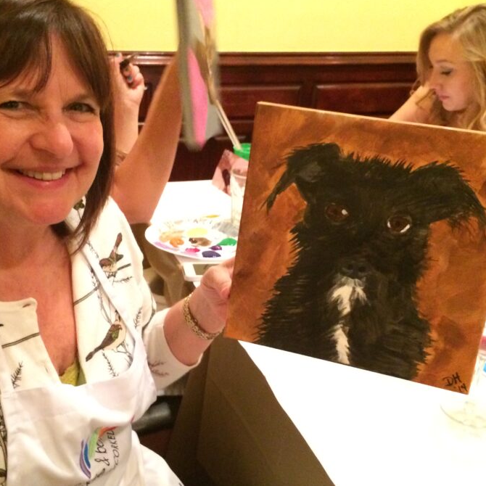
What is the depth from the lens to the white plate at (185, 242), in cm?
151.3
